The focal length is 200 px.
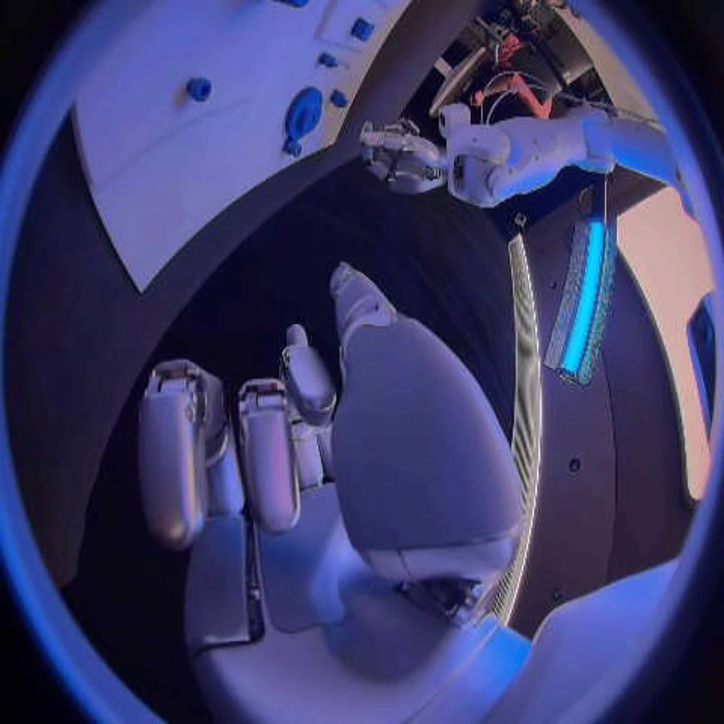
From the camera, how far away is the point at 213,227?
0.206 meters

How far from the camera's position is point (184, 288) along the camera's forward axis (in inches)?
8.41

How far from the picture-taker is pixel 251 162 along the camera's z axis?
7.09 inches

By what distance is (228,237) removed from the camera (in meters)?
0.253

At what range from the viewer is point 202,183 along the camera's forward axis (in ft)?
0.449

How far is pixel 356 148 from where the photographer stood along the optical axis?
47.2 centimetres

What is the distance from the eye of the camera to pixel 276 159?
0.718ft

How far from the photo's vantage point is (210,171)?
0.135 m
